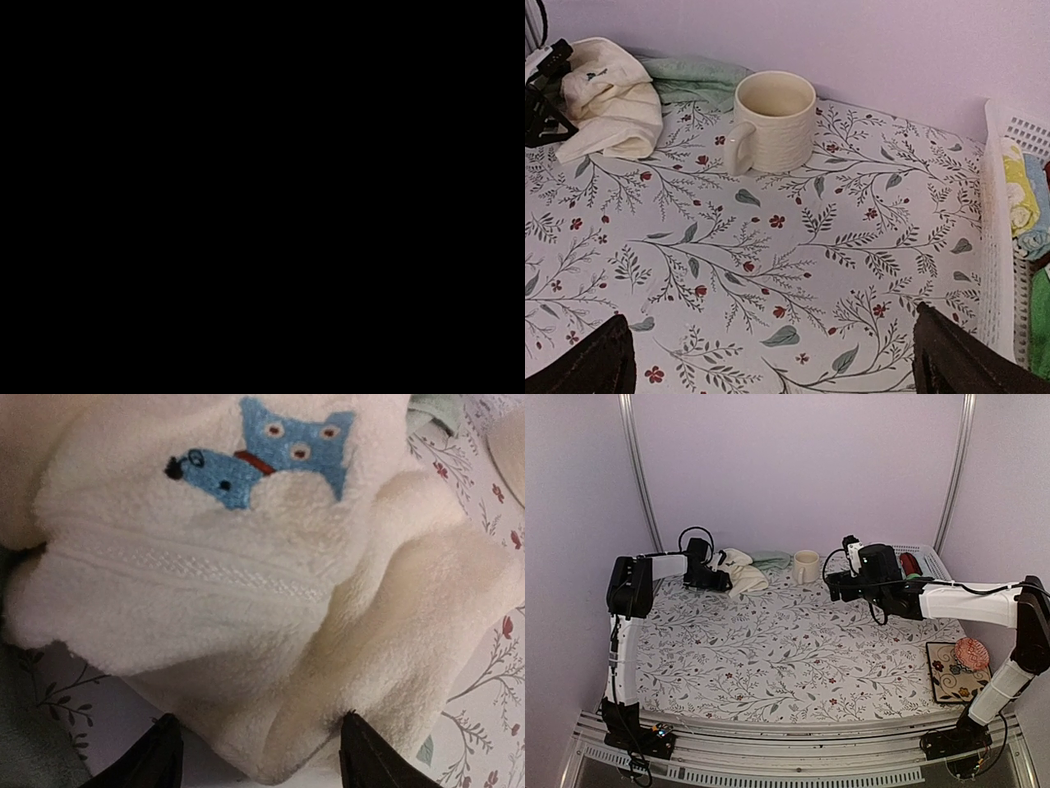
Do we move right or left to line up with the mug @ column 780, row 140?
Right, no doubt.
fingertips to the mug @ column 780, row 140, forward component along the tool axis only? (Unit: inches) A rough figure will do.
About 11 inches.
